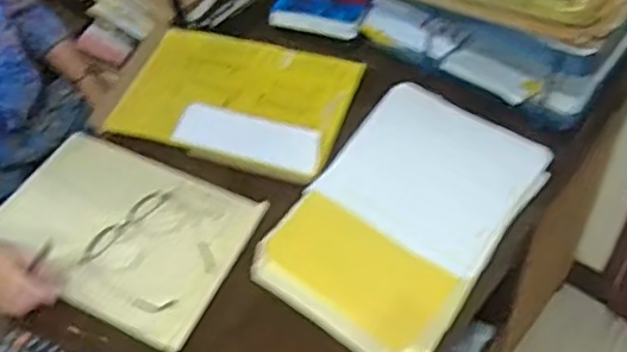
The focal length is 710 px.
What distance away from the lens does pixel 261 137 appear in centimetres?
96.0

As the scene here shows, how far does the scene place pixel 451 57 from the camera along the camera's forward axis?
992mm

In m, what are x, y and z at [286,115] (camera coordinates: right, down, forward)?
(-0.039, -0.086, 0.998)

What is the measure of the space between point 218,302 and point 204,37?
1.500 feet

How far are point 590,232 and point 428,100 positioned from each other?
636 mm

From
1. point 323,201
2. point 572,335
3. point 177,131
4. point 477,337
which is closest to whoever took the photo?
point 323,201

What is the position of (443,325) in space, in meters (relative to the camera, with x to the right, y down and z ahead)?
(0.143, 0.163, 0.793)

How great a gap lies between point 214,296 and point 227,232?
8.8 centimetres

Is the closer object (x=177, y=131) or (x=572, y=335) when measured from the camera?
(x=177, y=131)

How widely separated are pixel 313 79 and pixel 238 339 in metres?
0.41

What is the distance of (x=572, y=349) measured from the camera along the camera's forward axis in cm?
150.4

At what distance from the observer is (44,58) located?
1161 millimetres

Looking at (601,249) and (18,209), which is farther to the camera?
(601,249)

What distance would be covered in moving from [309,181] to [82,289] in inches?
12.14

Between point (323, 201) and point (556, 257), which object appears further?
point (556, 257)

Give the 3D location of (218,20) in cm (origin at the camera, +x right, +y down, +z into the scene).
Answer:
(-18.0, -29.4, 131.5)

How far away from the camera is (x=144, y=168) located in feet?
3.09

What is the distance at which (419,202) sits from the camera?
0.89m

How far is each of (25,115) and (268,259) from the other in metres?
0.52

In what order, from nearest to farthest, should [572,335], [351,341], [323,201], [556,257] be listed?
[351,341]
[323,201]
[556,257]
[572,335]

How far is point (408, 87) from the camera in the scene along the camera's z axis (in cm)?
99.9

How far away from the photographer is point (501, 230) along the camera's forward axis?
853 millimetres

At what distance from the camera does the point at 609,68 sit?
0.96m
